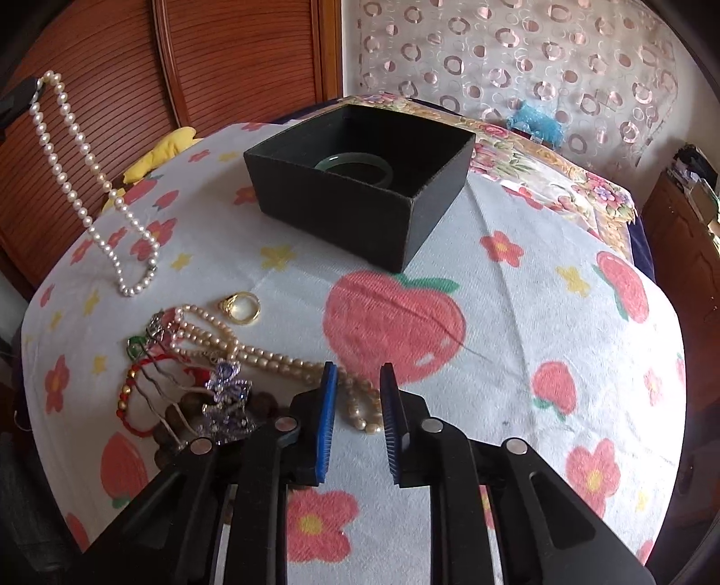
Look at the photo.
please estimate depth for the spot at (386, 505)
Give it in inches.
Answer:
3.9in.
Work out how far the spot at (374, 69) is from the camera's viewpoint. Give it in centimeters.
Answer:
154.2cm.
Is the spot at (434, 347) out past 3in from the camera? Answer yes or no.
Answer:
Yes.
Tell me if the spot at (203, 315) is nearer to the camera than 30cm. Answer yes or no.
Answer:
Yes.
